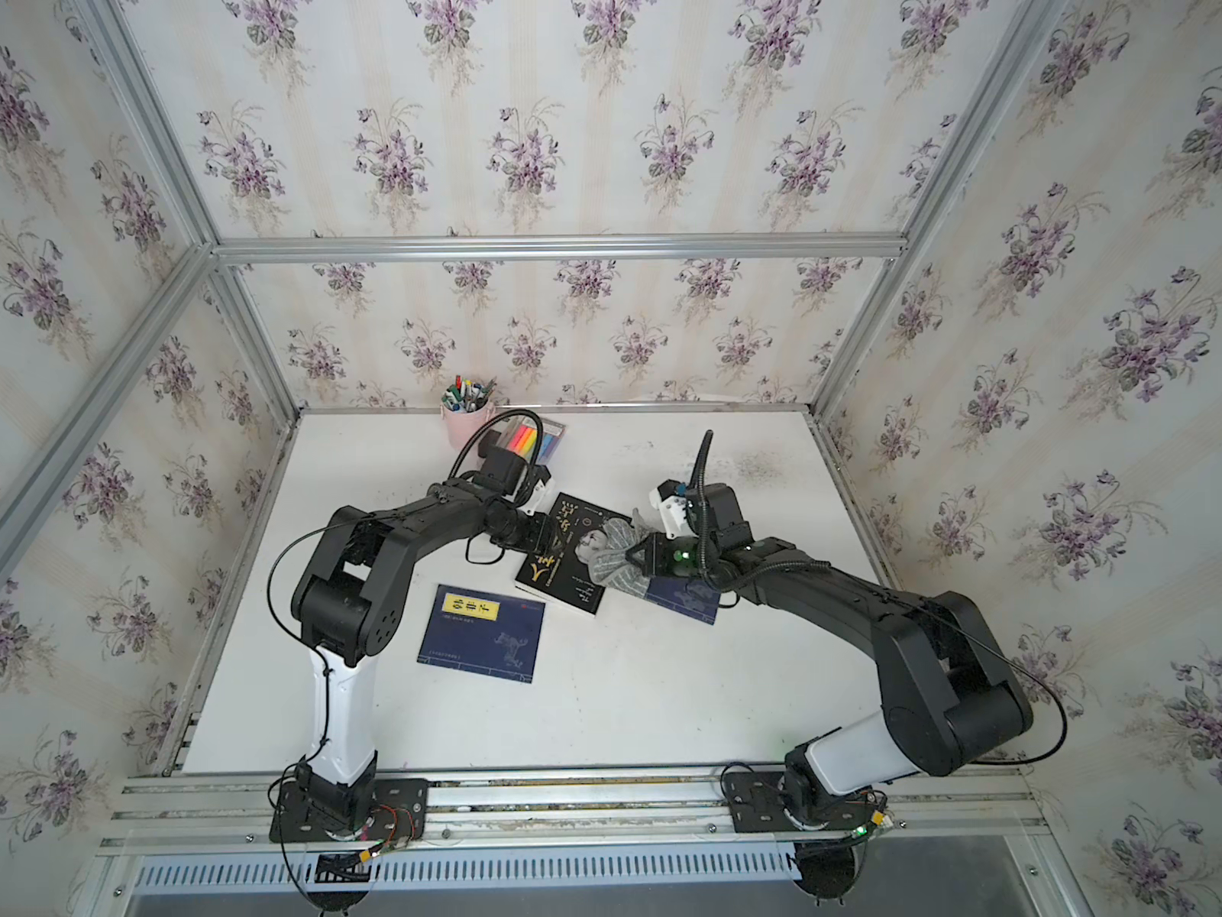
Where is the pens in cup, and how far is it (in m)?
(463, 396), 1.123 m
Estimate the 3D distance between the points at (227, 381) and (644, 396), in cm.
85.8
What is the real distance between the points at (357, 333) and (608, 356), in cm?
52.4
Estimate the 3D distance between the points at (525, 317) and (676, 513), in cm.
52.2
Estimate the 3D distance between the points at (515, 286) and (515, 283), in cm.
0.5
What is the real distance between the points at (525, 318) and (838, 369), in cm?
66.9
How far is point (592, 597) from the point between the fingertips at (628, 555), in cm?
9.8
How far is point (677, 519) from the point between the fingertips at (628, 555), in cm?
11.1
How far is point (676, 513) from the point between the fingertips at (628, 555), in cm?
11.5
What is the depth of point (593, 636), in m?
0.90
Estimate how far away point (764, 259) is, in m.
1.03
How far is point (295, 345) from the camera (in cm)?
114.8
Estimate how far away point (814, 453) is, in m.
1.17
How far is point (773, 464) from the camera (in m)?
1.15
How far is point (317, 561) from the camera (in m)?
0.56
